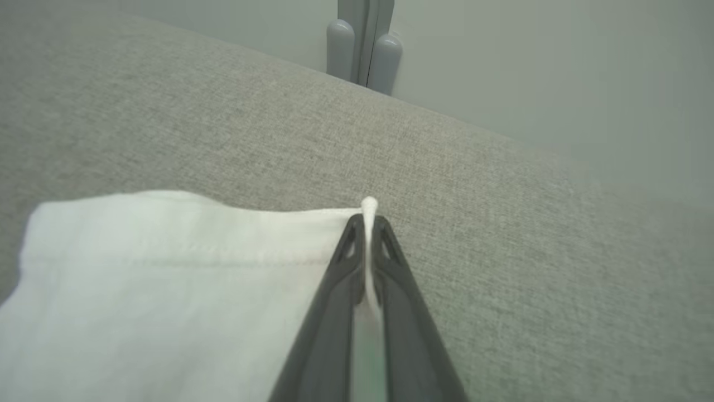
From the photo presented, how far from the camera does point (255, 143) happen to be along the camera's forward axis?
14.1 centimetres

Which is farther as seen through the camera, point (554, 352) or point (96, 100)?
point (96, 100)

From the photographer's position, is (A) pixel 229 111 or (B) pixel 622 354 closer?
(B) pixel 622 354

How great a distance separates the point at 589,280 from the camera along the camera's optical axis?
12.3 centimetres

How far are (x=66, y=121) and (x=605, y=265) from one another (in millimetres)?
277

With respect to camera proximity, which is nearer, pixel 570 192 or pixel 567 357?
pixel 567 357

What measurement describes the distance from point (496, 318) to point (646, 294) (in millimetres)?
84

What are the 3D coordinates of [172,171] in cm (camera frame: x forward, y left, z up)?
(12.6, 8.4, 1.2)

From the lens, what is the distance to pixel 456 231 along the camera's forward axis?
12.8 cm

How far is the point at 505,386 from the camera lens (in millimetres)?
95

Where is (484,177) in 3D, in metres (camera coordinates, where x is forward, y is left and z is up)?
(0.150, -0.071, 0.011)

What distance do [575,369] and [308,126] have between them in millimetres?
159

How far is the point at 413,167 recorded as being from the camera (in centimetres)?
14.5

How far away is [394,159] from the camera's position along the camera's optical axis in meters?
0.146

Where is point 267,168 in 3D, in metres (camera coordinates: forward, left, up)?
(0.136, 0.043, 0.015)

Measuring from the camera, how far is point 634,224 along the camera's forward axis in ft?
0.485

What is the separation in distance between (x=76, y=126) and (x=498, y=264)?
214 millimetres

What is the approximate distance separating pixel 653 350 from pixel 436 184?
11.6 cm

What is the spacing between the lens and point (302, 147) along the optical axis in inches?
5.72

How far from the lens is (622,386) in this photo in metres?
0.099

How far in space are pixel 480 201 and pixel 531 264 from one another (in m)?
0.037
